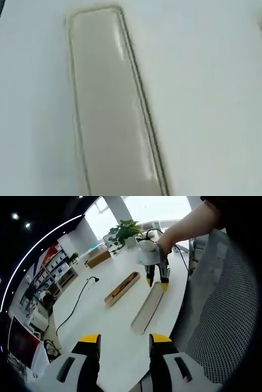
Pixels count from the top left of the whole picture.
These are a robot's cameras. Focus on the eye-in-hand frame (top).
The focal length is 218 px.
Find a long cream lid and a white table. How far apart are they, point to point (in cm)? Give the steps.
Long cream lid: at (122, 145), depth ≈ 15.1 cm
White table: at (217, 57), depth ≈ 16.9 cm
Difference across the image ≈ 10.8 cm
Depth difference = 16.9 − 15.1 = 1.8 cm
Total distance = √(difference across the image² + depth difference²) = √(10.8² + 1.8²) = 10.9 cm
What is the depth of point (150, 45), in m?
0.18
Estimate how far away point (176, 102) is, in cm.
15.9
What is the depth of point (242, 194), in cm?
13.4
